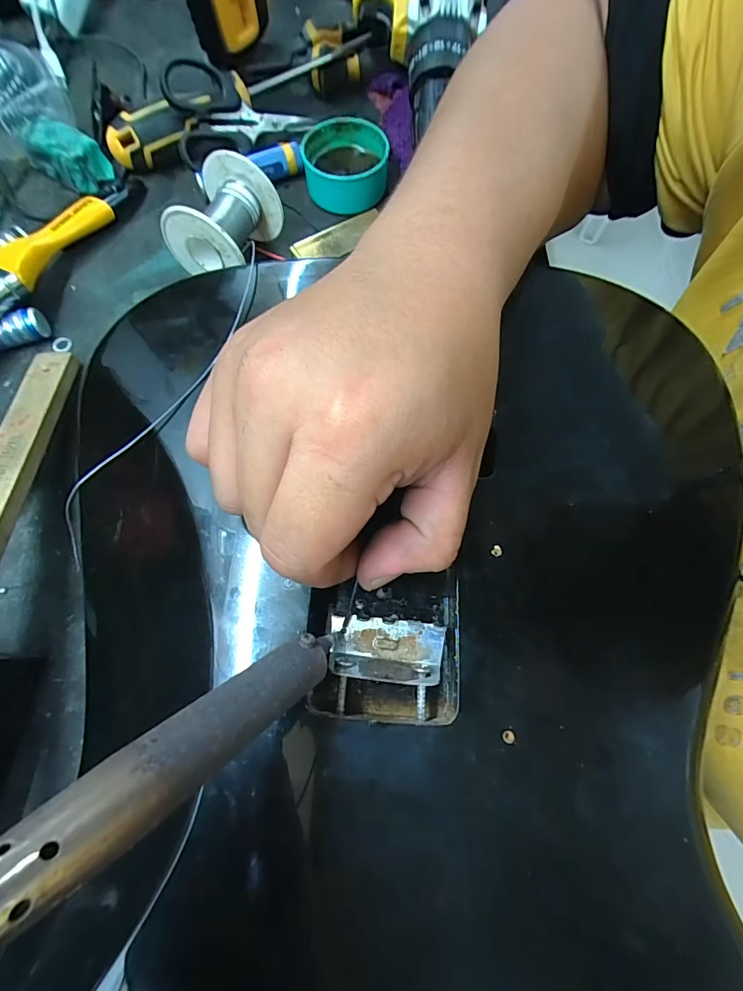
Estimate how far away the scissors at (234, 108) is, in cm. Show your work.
Edges: (163, 71), (313, 123)
Actual span across the line of sight: about 11.5 cm
Span in pixels = sqrt((313 - 163)^2 + (123 - 71)^2) = 159 px
Focal length: about 410 px
Distance from the camera = focal length * actual span / span in pixels = 410 * 11.5 / 159 = 29.7 cm
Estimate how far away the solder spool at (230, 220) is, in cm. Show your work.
Edges: (172, 255), (267, 177)
Actual span across the line of sight: about 7.8 cm
Span in pixels = sqrt((267 - 172)^2 + (255 - 177)^2) = 123 px
Distance from the camera = focal length * actual span / span in pixels = 410 * 7.8 / 123 = 26.0 cm
